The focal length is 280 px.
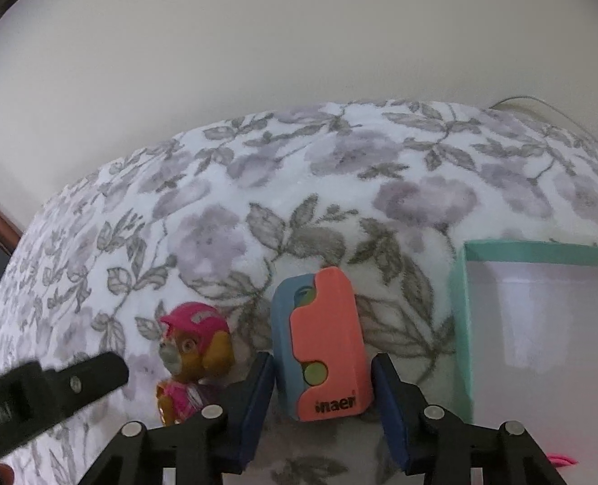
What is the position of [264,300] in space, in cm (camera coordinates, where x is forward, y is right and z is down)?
(15.5, -2.0, 3.3)

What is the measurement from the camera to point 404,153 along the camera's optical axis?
0.663ft

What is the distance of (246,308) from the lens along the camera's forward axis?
0.15 metres

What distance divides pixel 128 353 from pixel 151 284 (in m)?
0.05

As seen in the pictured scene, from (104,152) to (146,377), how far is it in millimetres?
489

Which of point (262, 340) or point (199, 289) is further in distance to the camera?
point (199, 289)

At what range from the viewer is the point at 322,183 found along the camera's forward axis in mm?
200

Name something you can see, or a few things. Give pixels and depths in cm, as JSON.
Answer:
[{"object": "blanket", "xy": [315, 185], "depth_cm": 20.1}]

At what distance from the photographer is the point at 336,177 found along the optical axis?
201 millimetres

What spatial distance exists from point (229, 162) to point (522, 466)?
285mm

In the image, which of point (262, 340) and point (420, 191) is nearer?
point (262, 340)

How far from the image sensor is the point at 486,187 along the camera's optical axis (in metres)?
0.16

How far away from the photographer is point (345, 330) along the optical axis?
0.12m

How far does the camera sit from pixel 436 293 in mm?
131

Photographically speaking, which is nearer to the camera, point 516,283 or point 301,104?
point 516,283

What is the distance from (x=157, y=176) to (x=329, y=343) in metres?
0.28

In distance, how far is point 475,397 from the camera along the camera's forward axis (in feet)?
0.30

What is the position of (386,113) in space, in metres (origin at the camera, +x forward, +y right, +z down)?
(0.246, 0.083, -0.132)
